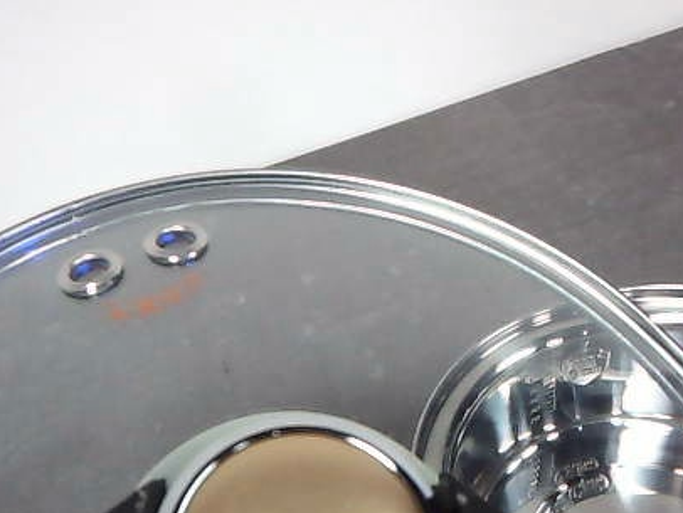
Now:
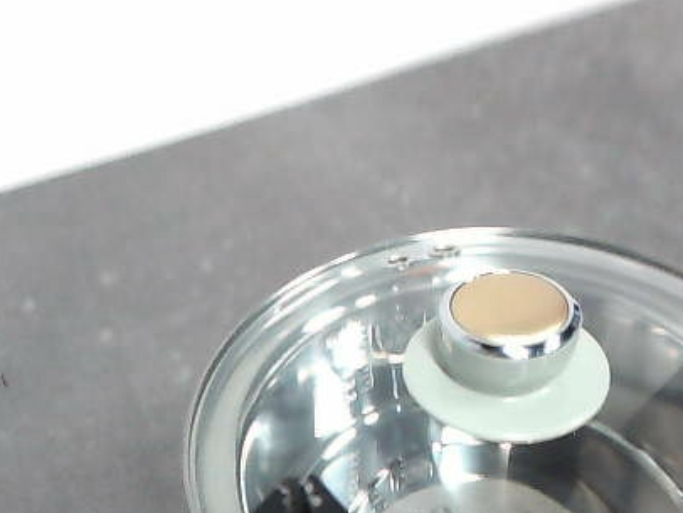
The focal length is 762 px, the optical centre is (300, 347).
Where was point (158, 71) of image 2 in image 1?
[354, 78]
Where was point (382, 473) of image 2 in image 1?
[563, 487]
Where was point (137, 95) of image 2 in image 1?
[333, 100]
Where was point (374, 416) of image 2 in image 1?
[554, 434]
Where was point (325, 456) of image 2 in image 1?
[512, 468]
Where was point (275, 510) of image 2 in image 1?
on the gripper
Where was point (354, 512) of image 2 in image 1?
out of view
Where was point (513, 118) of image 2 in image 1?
out of view
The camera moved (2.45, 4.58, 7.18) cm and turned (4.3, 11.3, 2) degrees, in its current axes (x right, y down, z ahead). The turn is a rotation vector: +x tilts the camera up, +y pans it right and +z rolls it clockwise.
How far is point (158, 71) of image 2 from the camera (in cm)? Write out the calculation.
Same point in image 1: (354, 78)
Lens distortion: small
Corrected for the turn = (354, 78) rotated by (-4.3, -11.3, -2) degrees = (195, 140)
Parallax in y = 140 - 71 = 69 px
Pixels from centre = 140 - 347 = -207 px
Depth = (focal length * move down - pixels from centre * move ahead) / parallax = (762 * 4.58 - (-207) * 7.18) / 69 = (3489.96 - (-1486.26)) / 69 = 4976.22 / 69 = 72.1 cm
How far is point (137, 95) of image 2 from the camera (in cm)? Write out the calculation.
Same point in image 1: (333, 100)
Lens distortion: small
Corrected for the turn = (333, 100) rotated by (-4.3, -11.3, -2) degrees = (175, 161)
Parallax in y = 161 - 95 = 66 px
Pixels from centre = 161 - 347 = -186 px
Depth = (focal length * move down - pixels from centre * move ahead) / parallax = (762 * 4.58 - (-186) * 7.18) / 66 = (3489.96 - (-1335.48)) / 66 = 4825.44 / 66 = 73.1 cm
